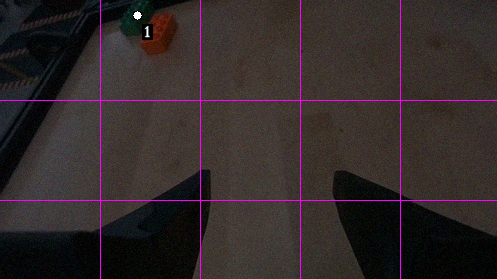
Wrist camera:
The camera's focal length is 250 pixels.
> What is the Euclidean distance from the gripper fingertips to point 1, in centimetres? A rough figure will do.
40 cm.
